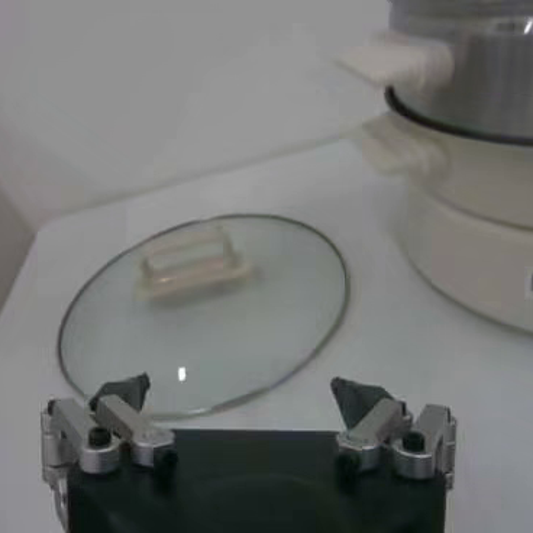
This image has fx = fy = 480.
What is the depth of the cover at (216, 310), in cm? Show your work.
Actual span ≈ 27.9 cm
Opposite edges: (65, 380), (340, 253)
Span in the image = √((340 - 65)² + (380 - 253)²) = 303 px
Depth = focal length × actual span / span in the image = 480 × 27.9 / 303 = 44.2 cm
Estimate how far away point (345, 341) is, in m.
0.376
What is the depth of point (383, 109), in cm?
66.2
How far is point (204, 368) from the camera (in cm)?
38.8
